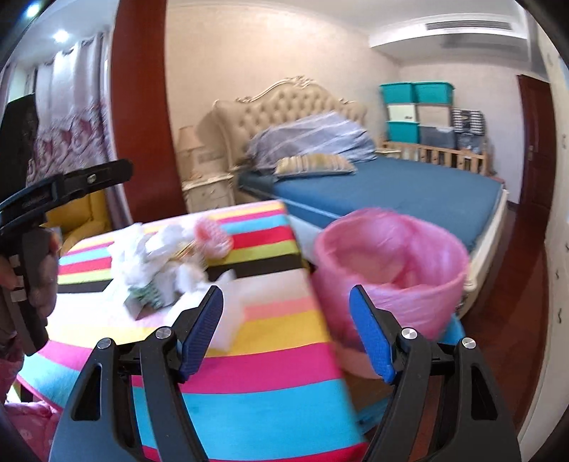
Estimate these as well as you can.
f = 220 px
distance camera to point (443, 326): 0.22 m
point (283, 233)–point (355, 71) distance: 3.37 m
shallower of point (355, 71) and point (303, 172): point (303, 172)
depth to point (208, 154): 2.00 m
